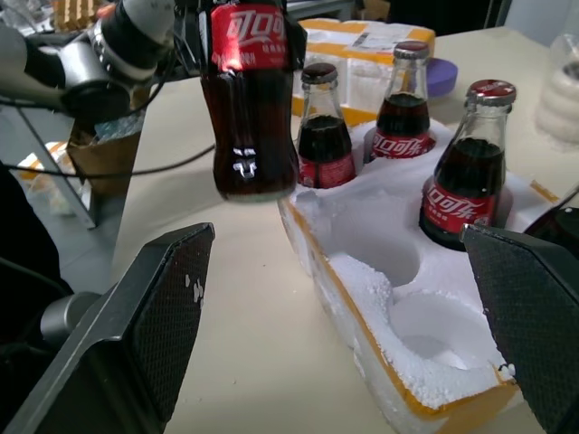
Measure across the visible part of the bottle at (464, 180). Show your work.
Physical size ≈ 11.6 cm
Edges: (447, 246), (491, 79)
Size in pixels = sqrt((491 - 447)^2 + (246 - 79)^2) = 173 px
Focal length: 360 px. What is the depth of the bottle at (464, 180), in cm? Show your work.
Distance from the camera = focal length * physical size / size in pixels = 360 * 11.6 / 173 = 24.1 cm
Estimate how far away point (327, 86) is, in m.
0.28
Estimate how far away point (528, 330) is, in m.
0.07
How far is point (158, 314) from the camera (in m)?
0.07
